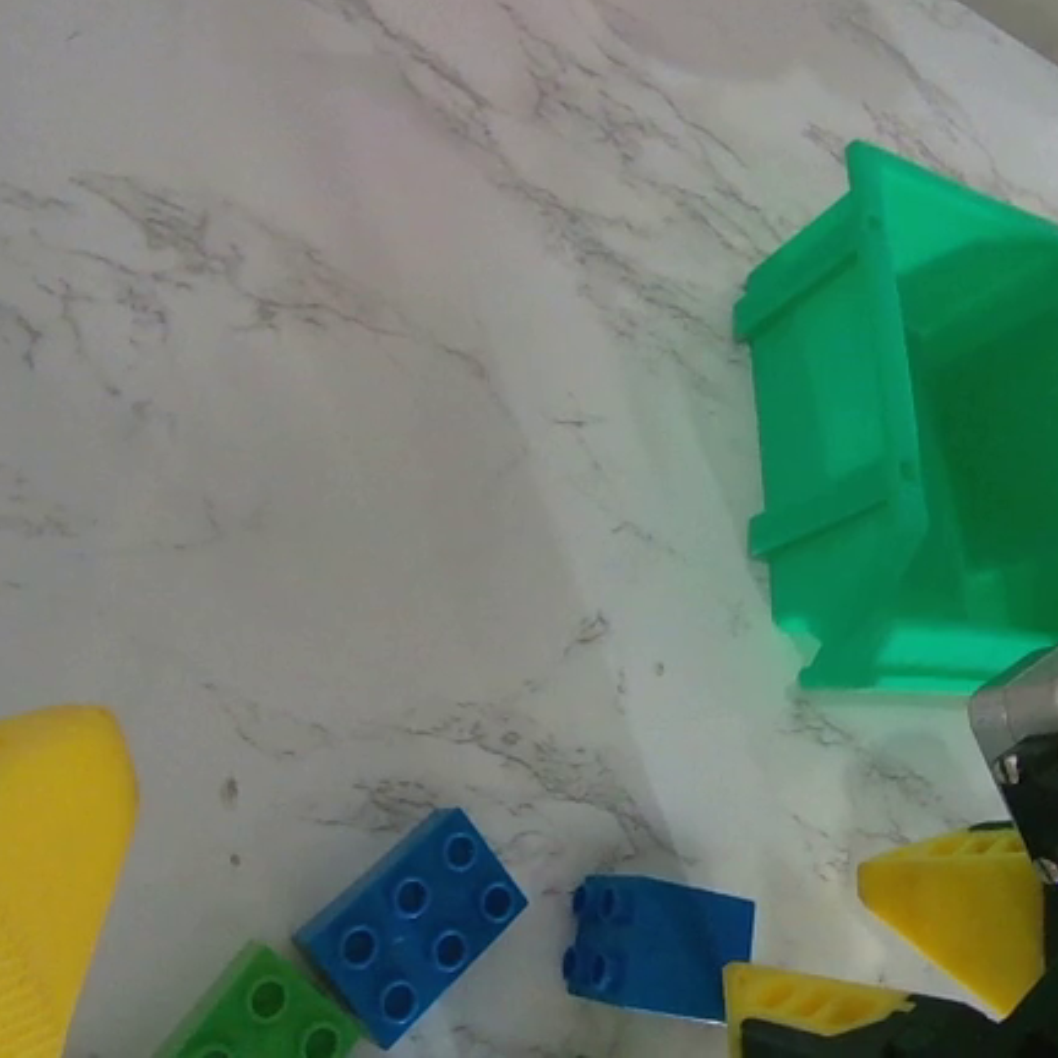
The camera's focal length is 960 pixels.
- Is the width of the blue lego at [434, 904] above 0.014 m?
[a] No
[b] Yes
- [b] Yes
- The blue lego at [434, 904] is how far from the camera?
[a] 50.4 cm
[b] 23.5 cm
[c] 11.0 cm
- [b] 23.5 cm
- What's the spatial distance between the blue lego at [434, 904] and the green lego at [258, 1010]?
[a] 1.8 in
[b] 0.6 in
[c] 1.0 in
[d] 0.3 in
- [a] 1.8 in
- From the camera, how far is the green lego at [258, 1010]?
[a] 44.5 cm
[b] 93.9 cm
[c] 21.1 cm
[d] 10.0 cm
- [c] 21.1 cm
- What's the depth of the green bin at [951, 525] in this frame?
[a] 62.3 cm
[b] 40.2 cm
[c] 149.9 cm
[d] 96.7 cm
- [b] 40.2 cm
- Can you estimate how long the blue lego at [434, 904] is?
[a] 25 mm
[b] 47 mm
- [b] 47 mm
